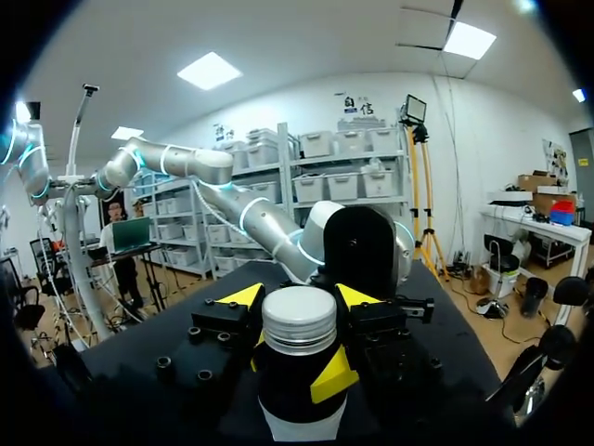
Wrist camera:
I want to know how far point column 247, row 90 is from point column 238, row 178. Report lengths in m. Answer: Measured in 3D, the distance from point column 247, row 90 to point column 238, row 178 is 1.34 metres.
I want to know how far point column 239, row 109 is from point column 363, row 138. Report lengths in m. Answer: Measured in 3D, the distance from point column 239, row 109 to point column 363, row 138 is 1.98 metres.
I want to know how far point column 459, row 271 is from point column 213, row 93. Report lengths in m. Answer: Measured in 3D, the distance from point column 459, row 271 to point column 213, row 93 is 4.07 metres.
